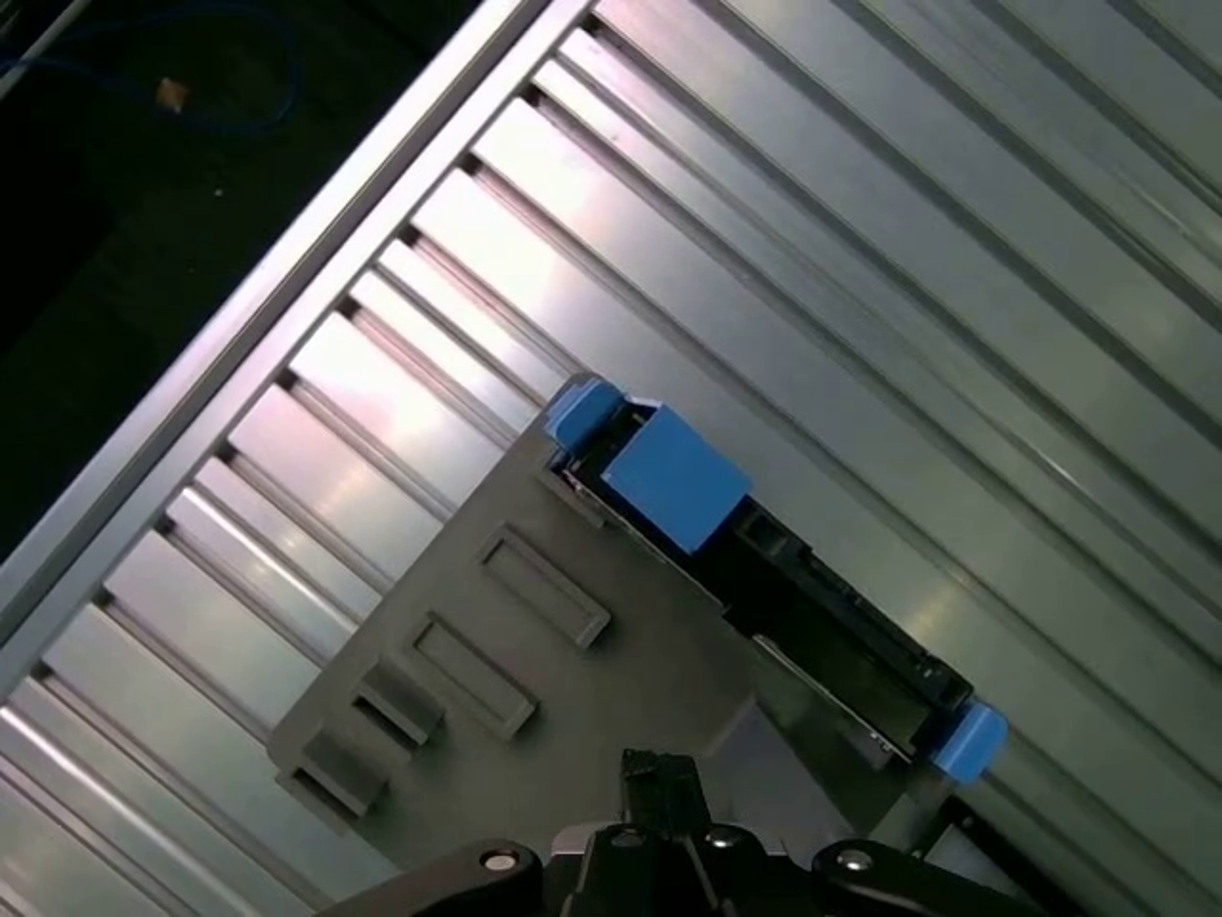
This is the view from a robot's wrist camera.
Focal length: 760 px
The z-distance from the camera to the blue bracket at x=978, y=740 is 6in.
